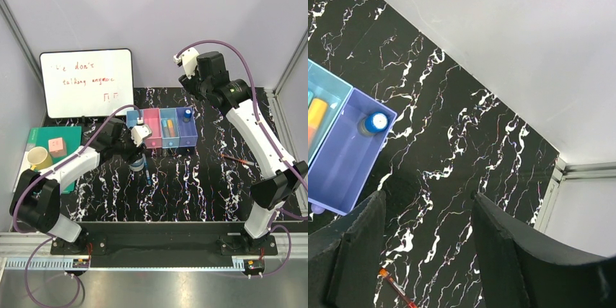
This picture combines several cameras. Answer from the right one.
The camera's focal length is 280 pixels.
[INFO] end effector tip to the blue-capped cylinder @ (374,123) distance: 28.5 cm
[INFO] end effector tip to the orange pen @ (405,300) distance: 39.5 cm
